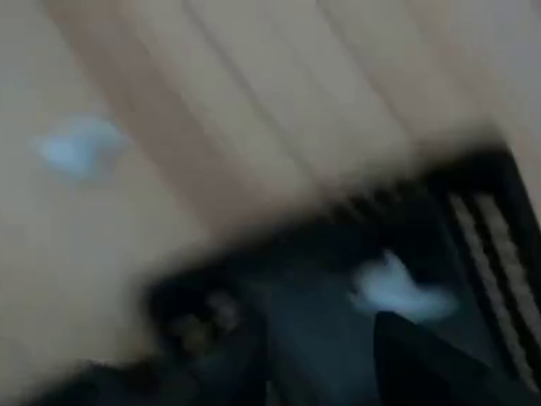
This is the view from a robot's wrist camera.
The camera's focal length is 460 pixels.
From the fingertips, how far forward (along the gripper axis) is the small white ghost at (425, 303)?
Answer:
I'd say 0.046 metres.
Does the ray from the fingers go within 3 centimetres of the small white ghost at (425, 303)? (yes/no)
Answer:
No
